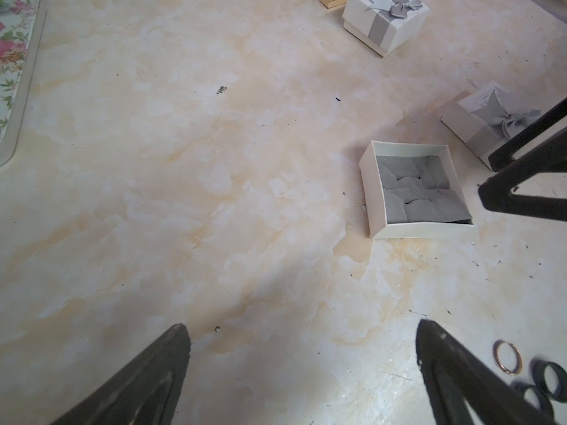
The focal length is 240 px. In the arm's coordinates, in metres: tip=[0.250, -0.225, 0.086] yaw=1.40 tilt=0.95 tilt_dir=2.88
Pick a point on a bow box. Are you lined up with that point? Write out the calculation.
Bow box: pixel (383, 22)
Spot straight below the gripper: (286, 335)
Gap right in the image ~ 0.101 m
Gap up in the image ~ 0.295 m
Image right, in the arm's axes = (cos(yaw), sin(yaw)) = (cos(1.40), sin(1.40)) = (0.170, 0.985)
Image up, in the arm's axes = (-sin(yaw), cos(yaw)) = (-0.985, 0.170)
Move = gap right * image right + gap up * image up = 0.101 * (0.170, 0.985) + 0.295 * (-0.985, 0.170) = (-0.273, 0.150) m
Target = tip + move = (0.250, -0.225) + (-0.273, 0.150) = (-0.023, -0.075) m
Length of the move = sqrt((-0.273)**2 + 0.150**2) = 0.311 m
Lined up (within 0.02 m)? 0.311 >= 0.02, so no
